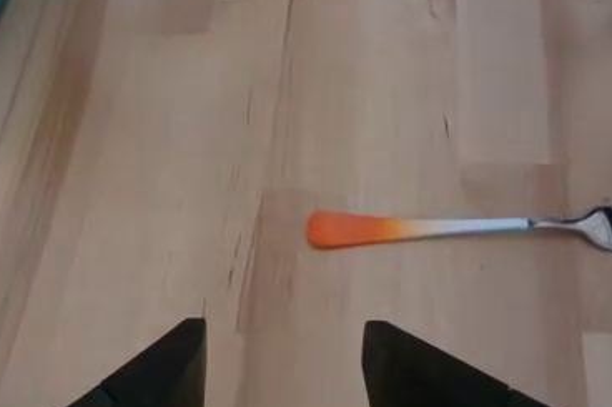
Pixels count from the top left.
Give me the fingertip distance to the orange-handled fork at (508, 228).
roughly 0.166 metres
